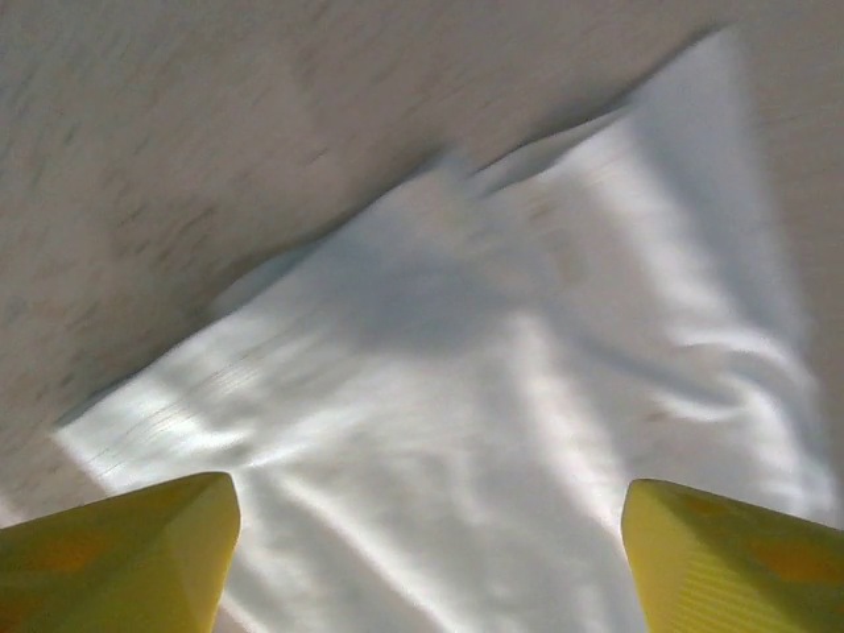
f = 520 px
The forward distance from the fingertips along the gripper's pointing direction to the white cloth seen at [431, 412] is 10cm.
